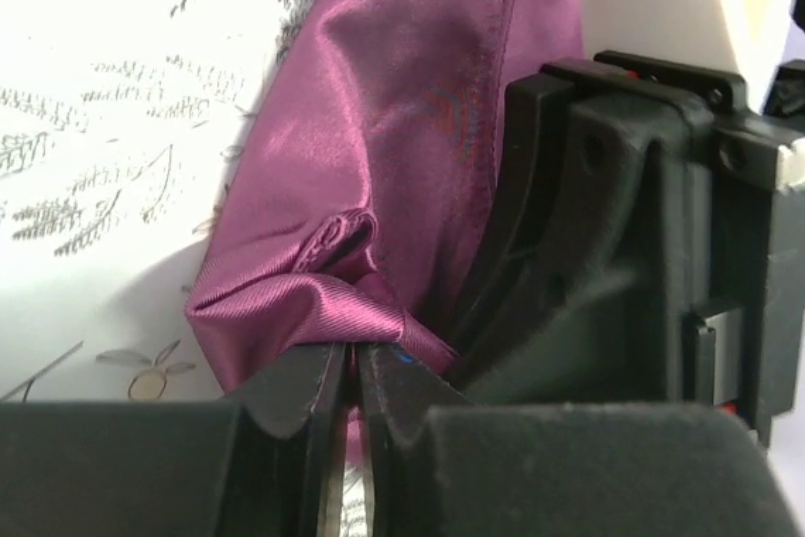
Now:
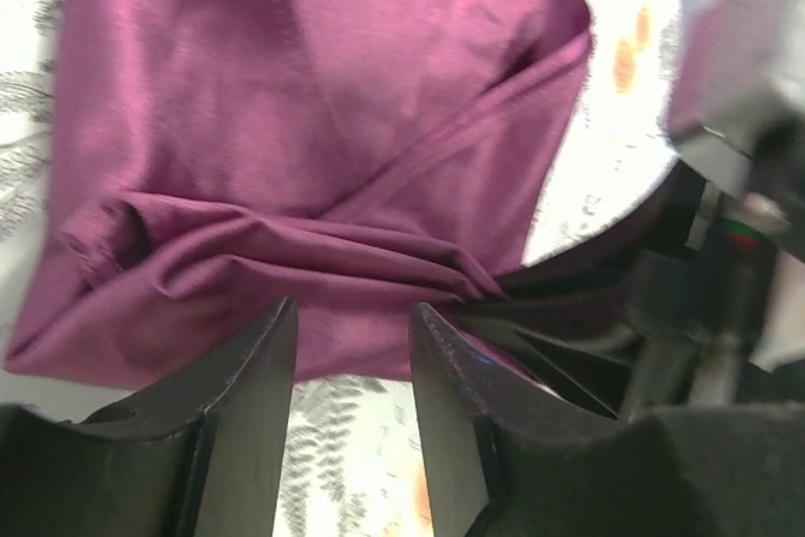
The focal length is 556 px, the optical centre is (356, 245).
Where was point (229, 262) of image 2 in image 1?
moved
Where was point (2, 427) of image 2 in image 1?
on the gripper
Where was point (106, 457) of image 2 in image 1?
on the gripper
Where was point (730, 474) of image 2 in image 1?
on the gripper
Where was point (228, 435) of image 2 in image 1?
on the gripper
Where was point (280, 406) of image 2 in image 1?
on the gripper
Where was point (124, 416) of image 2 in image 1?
on the gripper
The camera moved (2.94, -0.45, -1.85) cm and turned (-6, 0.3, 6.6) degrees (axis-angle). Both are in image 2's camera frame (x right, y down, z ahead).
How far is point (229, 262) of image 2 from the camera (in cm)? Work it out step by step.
In image 1: it moved, so can't triangulate
Estimated depth ≈ 16.0 cm
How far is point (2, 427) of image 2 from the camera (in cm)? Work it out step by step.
In image 1: it moves with the camera, so can't triangulate
Estimated depth ≈ 3.3 cm
